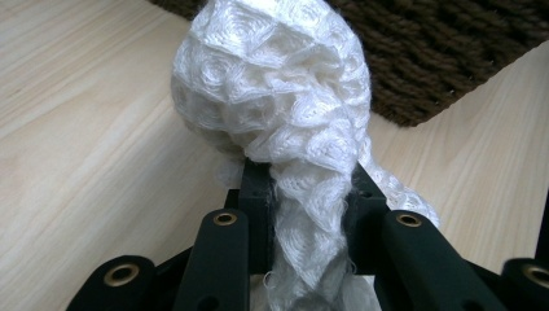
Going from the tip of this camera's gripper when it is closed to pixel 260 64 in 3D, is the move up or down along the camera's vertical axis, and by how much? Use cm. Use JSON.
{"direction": "up", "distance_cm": 2.8}

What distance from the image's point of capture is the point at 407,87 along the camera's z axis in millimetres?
151

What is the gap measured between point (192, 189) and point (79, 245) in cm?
5.3

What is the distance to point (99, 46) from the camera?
158mm

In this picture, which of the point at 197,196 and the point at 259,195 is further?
the point at 197,196

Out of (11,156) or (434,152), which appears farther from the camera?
(434,152)

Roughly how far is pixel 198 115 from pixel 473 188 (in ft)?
0.578

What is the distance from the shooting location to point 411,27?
12.7 centimetres

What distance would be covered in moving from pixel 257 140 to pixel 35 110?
13.3 cm

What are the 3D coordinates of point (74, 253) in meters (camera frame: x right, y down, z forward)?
(-0.087, 0.042, 0.120)

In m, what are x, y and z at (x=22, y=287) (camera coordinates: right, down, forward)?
(-0.102, 0.053, 0.113)

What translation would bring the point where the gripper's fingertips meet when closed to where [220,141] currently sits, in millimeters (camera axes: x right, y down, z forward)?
(-26, -12, -30)

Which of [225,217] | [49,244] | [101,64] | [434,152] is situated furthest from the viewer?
[434,152]

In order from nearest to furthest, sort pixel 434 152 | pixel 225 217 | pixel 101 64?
pixel 225 217 → pixel 101 64 → pixel 434 152

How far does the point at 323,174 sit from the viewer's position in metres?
0.070

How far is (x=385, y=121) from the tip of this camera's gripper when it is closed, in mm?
93

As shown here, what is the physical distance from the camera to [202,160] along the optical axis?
146mm

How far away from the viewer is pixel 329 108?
7.2 centimetres

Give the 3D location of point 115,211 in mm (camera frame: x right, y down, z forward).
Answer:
(-74, 26, 129)

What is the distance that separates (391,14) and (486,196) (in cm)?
12.7

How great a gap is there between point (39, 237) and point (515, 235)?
0.821ft

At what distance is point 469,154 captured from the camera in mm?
181

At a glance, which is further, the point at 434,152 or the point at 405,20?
the point at 434,152

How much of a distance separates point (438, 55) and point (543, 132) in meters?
0.140

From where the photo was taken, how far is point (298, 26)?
2.48 inches

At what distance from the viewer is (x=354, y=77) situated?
7.6 cm

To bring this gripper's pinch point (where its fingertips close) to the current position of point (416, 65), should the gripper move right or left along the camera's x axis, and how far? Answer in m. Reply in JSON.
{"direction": "right", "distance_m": 0.061}
